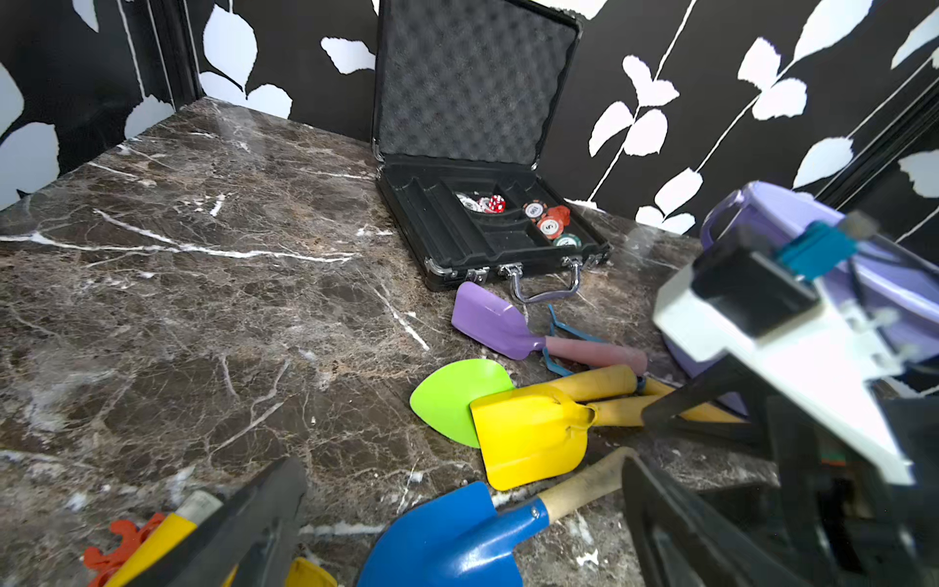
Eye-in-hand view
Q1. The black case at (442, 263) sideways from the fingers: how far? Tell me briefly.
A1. It's 0.7 inches to the left.

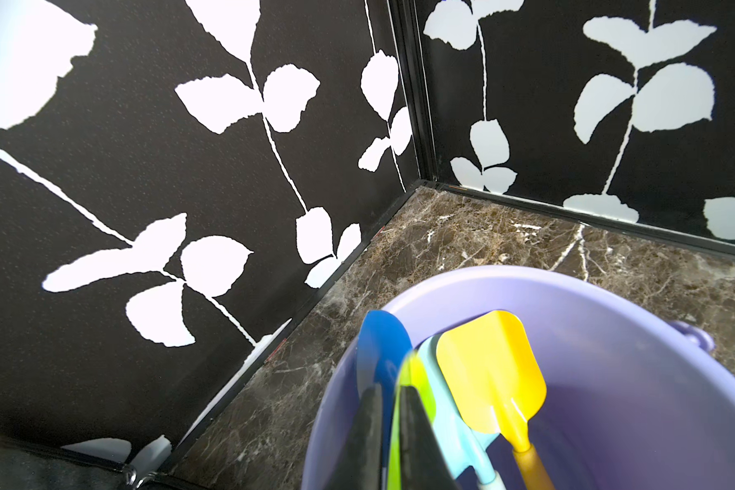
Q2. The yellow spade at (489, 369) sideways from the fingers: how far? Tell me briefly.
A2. It's 2.8 inches to the right.

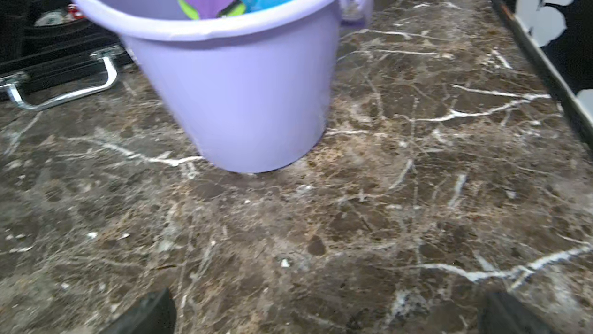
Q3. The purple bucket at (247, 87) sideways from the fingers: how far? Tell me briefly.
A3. It's 2.1 inches to the left.

